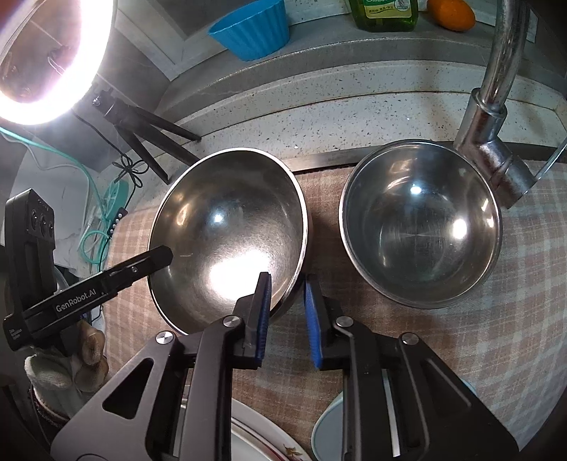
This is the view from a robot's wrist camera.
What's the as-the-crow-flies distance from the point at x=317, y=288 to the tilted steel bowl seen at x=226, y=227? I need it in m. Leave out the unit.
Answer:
0.107
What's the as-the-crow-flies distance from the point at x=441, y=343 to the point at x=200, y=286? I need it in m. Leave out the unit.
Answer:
0.206
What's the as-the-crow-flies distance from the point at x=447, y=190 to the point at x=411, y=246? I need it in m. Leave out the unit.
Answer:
0.051
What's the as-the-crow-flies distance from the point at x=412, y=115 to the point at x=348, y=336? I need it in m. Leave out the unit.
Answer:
0.272
